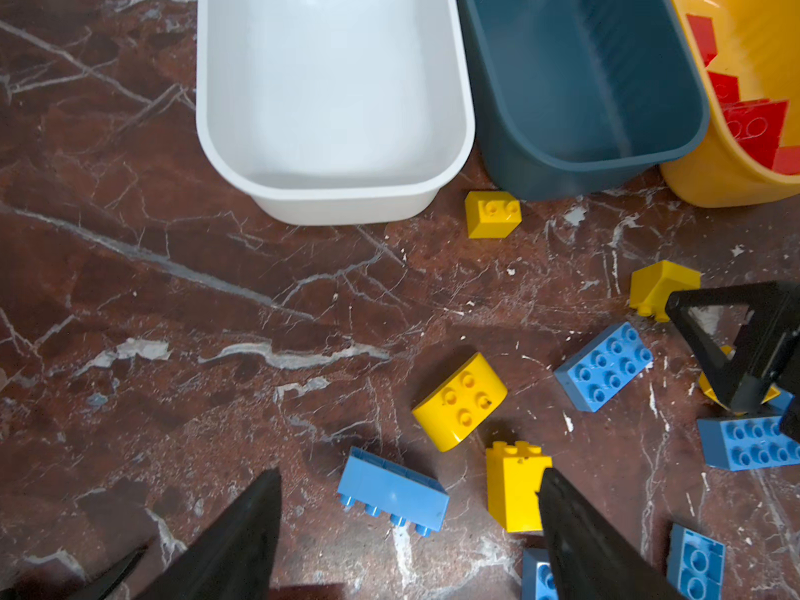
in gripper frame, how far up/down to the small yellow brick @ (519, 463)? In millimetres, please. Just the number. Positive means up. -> -91
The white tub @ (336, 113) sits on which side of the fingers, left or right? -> left
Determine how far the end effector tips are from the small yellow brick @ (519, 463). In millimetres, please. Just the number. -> 140
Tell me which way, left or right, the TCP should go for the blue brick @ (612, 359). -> right
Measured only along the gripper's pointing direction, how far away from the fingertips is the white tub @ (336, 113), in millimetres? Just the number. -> 246
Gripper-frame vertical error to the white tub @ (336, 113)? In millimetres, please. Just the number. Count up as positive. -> 91
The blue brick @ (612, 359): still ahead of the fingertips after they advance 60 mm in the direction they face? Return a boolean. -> True
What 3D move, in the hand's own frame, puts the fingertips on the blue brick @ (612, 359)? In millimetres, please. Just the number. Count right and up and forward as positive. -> (150, -59, 137)
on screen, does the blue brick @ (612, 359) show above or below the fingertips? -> Above
